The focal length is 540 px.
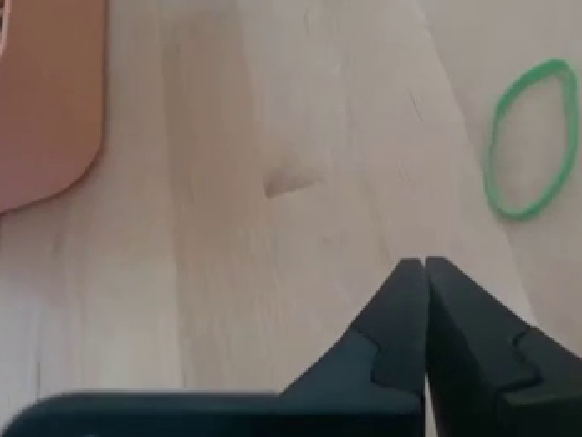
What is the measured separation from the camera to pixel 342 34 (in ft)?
0.895

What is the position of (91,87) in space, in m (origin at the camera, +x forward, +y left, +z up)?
(0.289, 0.099, 0.066)

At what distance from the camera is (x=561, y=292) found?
0.189m

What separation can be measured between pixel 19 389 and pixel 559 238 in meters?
0.234

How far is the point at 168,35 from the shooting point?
0.314m

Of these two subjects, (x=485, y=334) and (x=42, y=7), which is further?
(x=42, y=7)

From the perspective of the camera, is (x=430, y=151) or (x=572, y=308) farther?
(x=430, y=151)

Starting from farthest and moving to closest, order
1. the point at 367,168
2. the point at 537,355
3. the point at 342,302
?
the point at 367,168, the point at 342,302, the point at 537,355

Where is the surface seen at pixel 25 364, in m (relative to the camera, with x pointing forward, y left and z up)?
(0.256, 0.114, -0.063)

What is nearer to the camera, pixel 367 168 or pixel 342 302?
pixel 342 302

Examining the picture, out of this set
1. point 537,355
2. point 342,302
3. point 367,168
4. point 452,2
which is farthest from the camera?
point 452,2

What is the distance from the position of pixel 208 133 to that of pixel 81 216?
7.3 cm

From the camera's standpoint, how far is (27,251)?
282mm

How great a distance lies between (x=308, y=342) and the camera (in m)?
0.215

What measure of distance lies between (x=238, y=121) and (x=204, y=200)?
0.043 m

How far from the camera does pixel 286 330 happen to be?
8.67 inches

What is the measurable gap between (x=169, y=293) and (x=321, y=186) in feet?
0.264

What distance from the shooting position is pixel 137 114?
296 mm

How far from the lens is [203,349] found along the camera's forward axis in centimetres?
22.9

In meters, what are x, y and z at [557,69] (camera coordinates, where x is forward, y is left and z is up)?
(0.225, -0.117, 0.066)

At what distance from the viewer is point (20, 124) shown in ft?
0.784

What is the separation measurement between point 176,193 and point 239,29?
98 millimetres

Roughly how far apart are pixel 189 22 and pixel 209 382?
19.7cm
